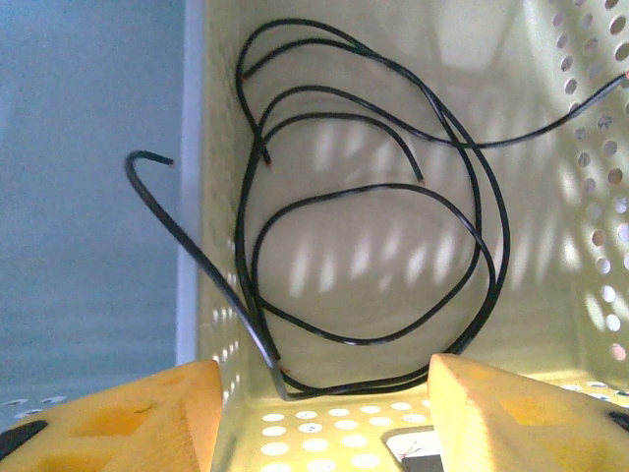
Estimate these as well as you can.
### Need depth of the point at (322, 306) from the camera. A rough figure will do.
The point at (322, 306) sits about 20 cm away.

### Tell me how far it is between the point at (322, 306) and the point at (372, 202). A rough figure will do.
Roughly 6 cm.

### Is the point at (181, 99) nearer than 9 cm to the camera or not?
no

